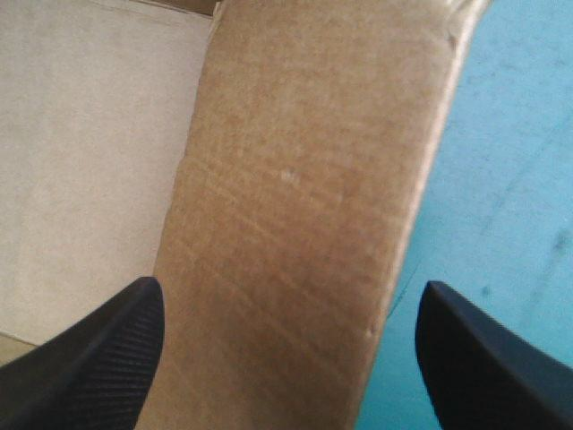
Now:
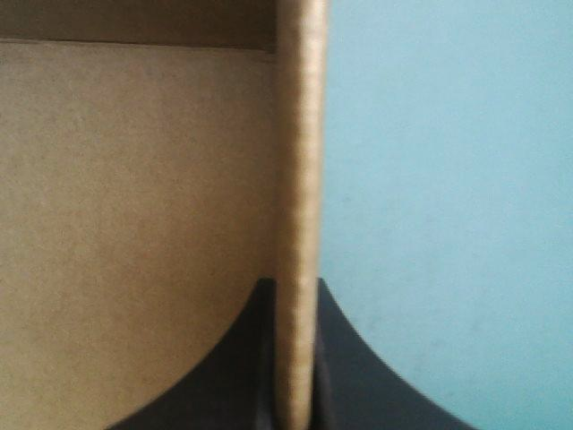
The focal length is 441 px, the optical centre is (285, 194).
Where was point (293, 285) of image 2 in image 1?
moved
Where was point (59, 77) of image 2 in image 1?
out of view
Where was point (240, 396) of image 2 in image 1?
on the gripper
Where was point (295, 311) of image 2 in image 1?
moved
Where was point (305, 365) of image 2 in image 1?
moved
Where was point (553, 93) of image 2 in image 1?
out of view
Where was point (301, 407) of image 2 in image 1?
moved
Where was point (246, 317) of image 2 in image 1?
on the gripper
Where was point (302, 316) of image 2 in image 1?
moved
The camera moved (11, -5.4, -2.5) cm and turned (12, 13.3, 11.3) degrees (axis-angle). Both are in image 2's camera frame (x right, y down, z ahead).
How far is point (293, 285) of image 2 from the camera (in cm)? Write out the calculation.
Same point in image 1: it moved, so can't triangulate
Estimated depth ≈ 6.5 cm
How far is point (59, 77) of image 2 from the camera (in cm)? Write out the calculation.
Same point in image 1: out of view, so can't triangulate
Estimated depth ≈ 16.4 cm
